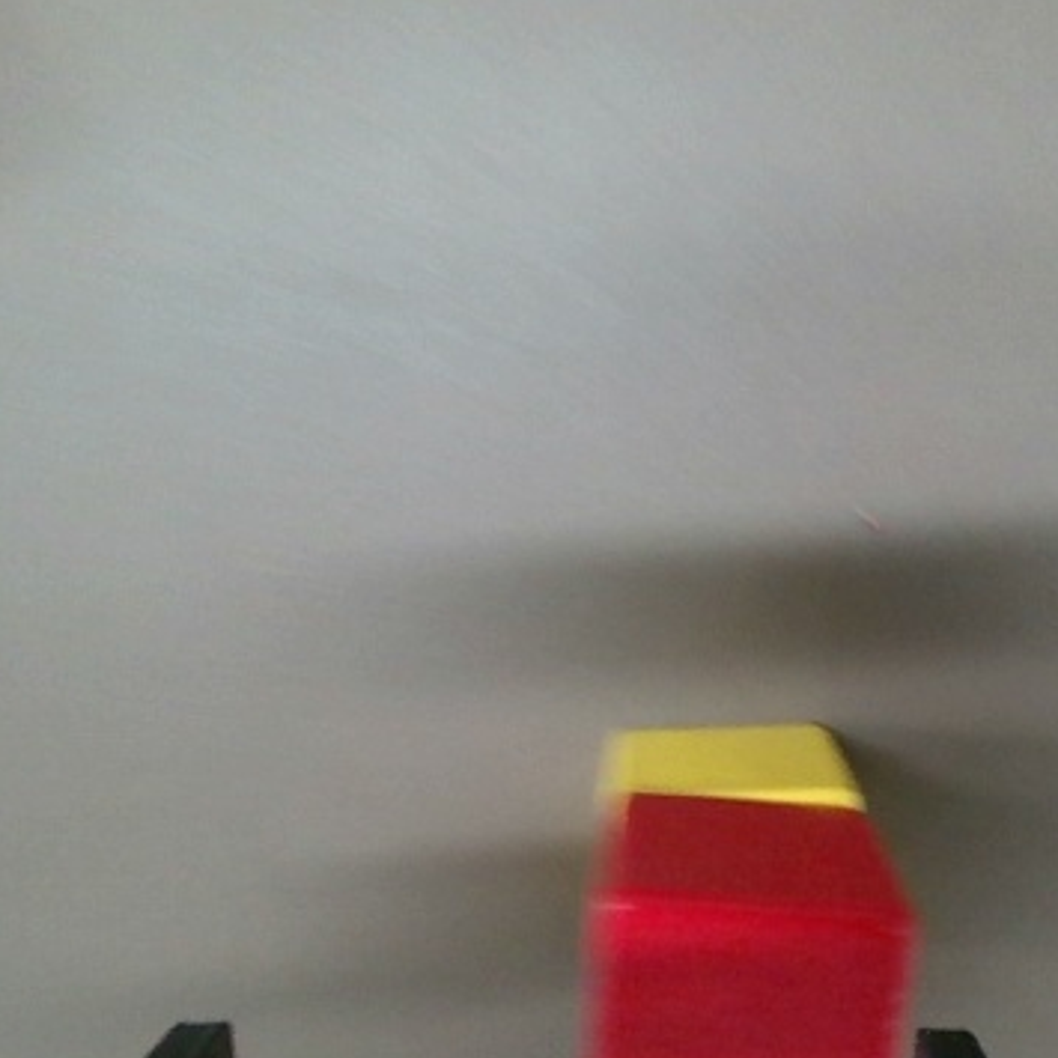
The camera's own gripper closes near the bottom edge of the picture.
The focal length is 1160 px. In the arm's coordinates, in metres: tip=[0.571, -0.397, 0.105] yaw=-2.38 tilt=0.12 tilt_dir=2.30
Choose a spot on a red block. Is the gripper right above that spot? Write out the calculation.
Red block: at (749, 925)
Where the gripper would land: (583, 1004)
Error right in the picture: about 0.027 m
Error up in the picture: about 0.013 m
Picture right, in the arm's axes = (cos(yaw), sin(yaw)) = (cos(-2.38), sin(-2.38)) = (-0.724, -0.690)
Picture up, in the arm's axes = (-sin(yaw), cos(yaw)) = (0.690, -0.724)
Move = error right * picture right + error up * picture up = 0.027 * (-0.724, -0.690) + 0.013 * (0.690, -0.724) = (-0.011, -0.028) m
Goal = tip + move = (0.571, -0.397) + (-0.011, -0.028) = (0.560, -0.425) m
Length of the move = sqrt((-0.011)^2 + (-0.028)^2) = 0.030 m
Lined up (within 0.02 m)? 0.030 >= 0.02, so no
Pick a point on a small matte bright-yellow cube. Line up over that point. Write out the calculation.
Small matte bright-yellow cube: at (749, 761)
Where the gripper would land: (583, 1004)
Error right in the picture: about 0.032 m
Error up in the picture: about 0.012 m
Picture right, in the arm's axes = (cos(yaw), sin(yaw)) = (cos(-2.38), sin(-2.38)) = (-0.724, -0.690)
Picture up, in the arm's axes = (-sin(yaw), cos(yaw)) = (0.690, -0.724)
Move = error right * picture right + error up * picture up = 0.032 * (-0.724, -0.690) + 0.012 * (0.690, -0.724) = (-0.015, -0.031) m
Goal = tip + move = (0.571, -0.397) + (-0.015, -0.031) = (0.556, -0.428) m
Length of the move = sqrt((-0.015)^2 + (-0.031)^2) = 0.034 m
Already lined up (within 0.02 m)? 0.034 >= 0.02, so no
